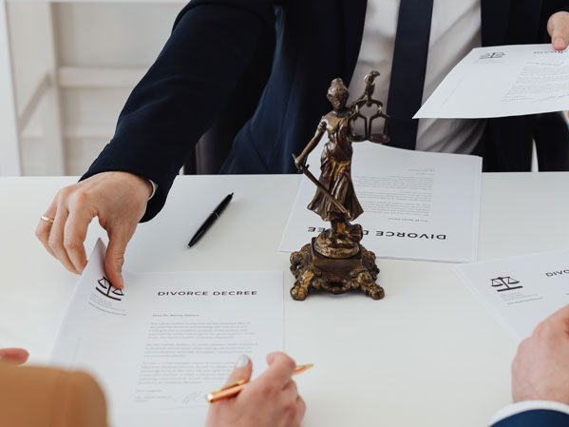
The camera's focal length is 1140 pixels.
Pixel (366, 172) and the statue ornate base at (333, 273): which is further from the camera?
Pixel (366, 172)
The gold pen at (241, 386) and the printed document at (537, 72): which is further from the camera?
The printed document
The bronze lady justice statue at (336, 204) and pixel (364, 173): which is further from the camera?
Pixel (364, 173)
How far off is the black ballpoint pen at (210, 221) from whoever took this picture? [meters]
Approximately 1.22 meters
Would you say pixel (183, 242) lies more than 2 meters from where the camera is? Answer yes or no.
No
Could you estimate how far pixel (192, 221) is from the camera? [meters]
Approximately 1.23 meters
